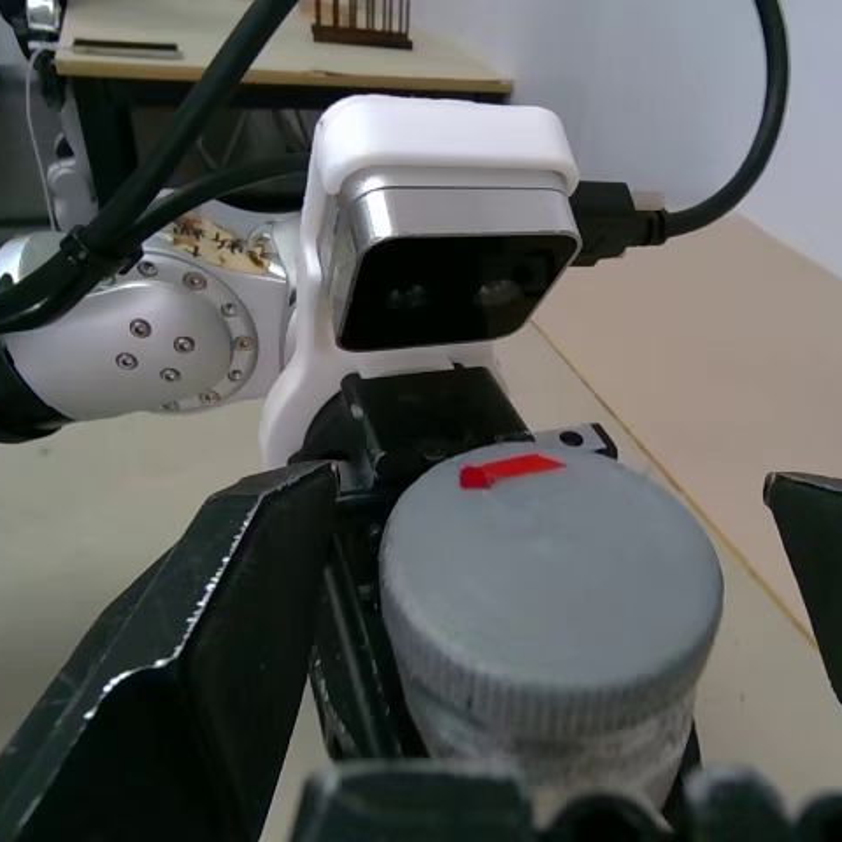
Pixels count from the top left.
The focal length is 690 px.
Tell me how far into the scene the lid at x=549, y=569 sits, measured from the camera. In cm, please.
9.1 cm
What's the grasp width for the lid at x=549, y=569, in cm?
4.6 cm
